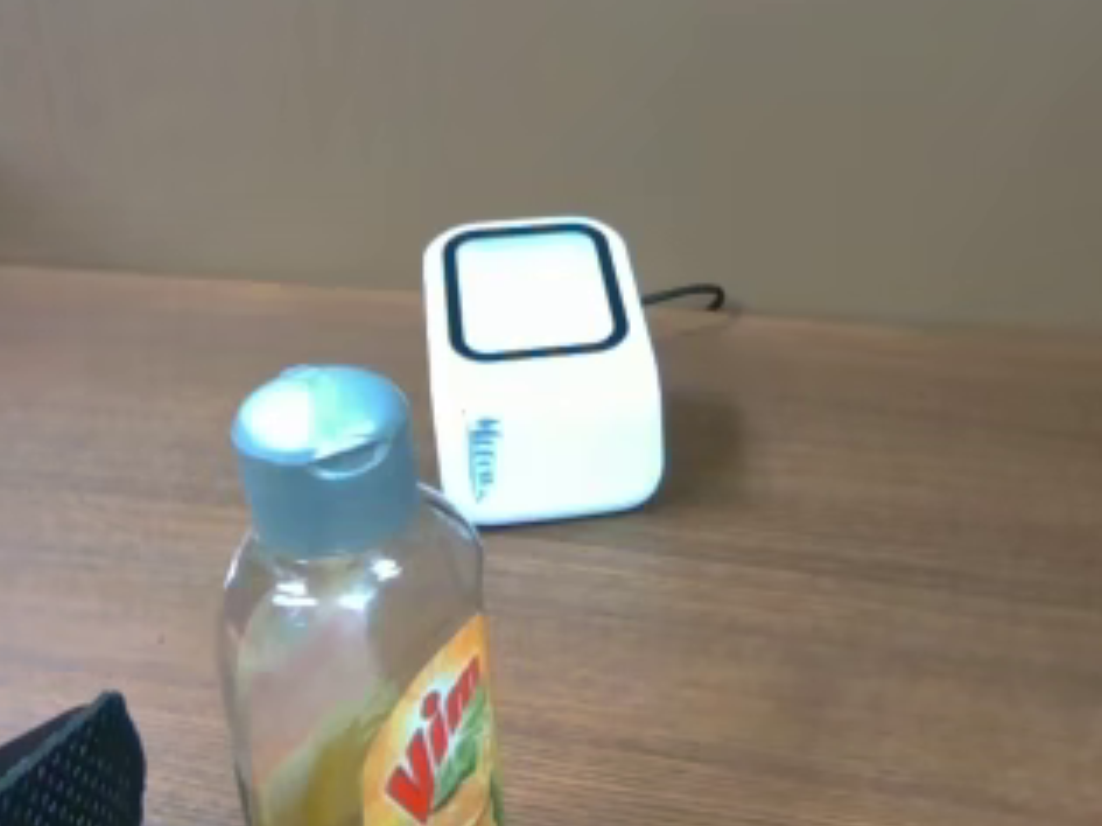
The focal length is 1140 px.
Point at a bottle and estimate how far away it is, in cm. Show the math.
Pixel: (355, 645)
Edges: (224, 696), (487, 663)
Size in pixels = √((487 − 224)² + (696 − 663)²) = 265 px
Actual size ≈ 5.0 cm
Distance = focal length × actual size ÷ size in pixels = 1140 × 5.0 ÷ 265 = 21.5 cm
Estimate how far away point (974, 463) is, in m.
0.49
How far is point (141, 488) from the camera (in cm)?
48.3
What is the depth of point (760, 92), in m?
0.59
